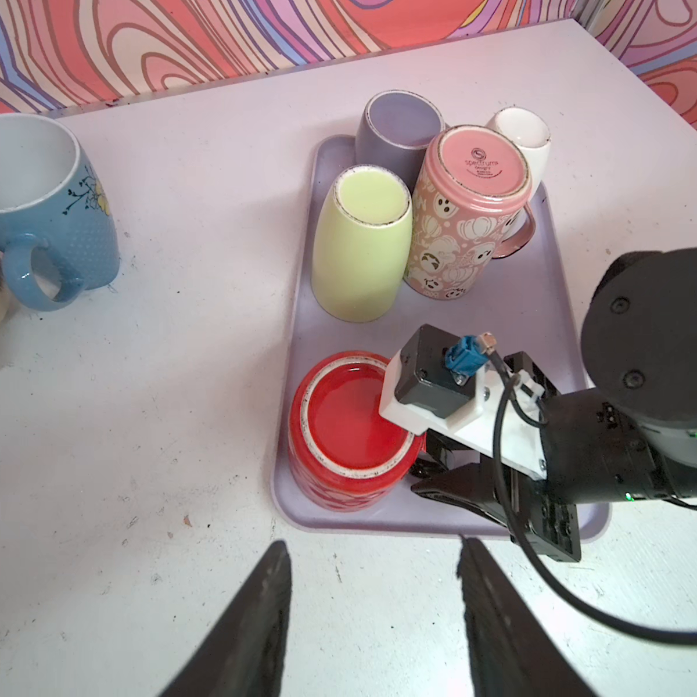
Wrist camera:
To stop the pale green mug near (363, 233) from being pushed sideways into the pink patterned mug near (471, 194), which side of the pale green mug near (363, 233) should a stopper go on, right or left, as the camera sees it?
right
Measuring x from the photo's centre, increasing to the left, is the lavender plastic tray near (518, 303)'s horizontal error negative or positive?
negative
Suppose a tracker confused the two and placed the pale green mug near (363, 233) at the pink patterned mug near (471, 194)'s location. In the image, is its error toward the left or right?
right
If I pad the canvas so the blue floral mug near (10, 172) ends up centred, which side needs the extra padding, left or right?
left
